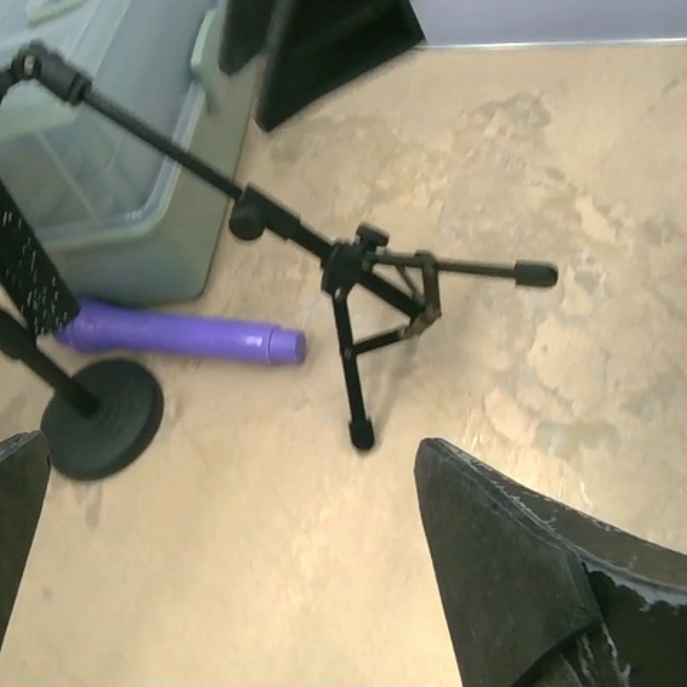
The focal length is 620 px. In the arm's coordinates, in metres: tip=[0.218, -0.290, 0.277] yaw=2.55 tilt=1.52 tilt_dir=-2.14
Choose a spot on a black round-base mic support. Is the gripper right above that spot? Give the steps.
Black round-base mic support: pixel (103, 414)
Going straight down, the gripper lands at: (413, 670)
Gap right in the image ≈ -0.213 m
Gap up in the image ≈ 0.194 m
Image right, in the arm's axes = (cos(yaw), sin(yaw)) = (cos(2.55), sin(2.55)) = (-0.830, 0.558)
Image up, in the arm's axes = (-sin(yaw), cos(yaw)) = (-0.558, -0.830)
Move = gap right * image right + gap up * image up = -0.213 * (-0.830, 0.558) + 0.194 * (-0.558, -0.830) = (0.069, -0.280) m
Goal = tip + move = (0.218, -0.290) + (0.069, -0.280) = (0.287, -0.570) m
Length of the move = sqrt(0.069^2 + (-0.280)^2) = 0.288 m
Lined up (within 0.02 m)? 0.288 >= 0.02, so no
